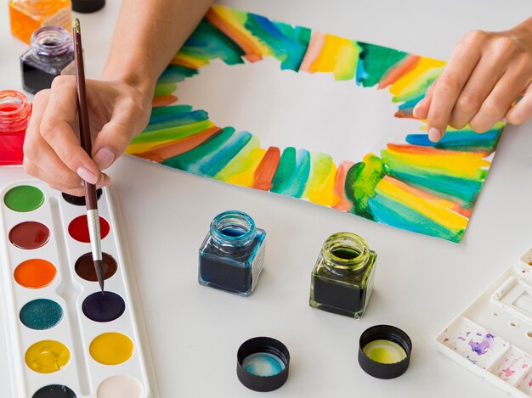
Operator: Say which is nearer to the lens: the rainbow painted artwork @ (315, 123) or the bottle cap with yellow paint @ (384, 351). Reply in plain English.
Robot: The bottle cap with yellow paint is nearer the lens.
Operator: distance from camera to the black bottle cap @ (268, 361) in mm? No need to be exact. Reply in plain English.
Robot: Approximately 752 mm.
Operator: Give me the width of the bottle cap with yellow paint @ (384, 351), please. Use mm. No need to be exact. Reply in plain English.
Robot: 33 mm wide.
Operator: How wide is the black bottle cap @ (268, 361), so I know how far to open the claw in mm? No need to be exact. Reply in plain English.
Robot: Just about 32 mm.
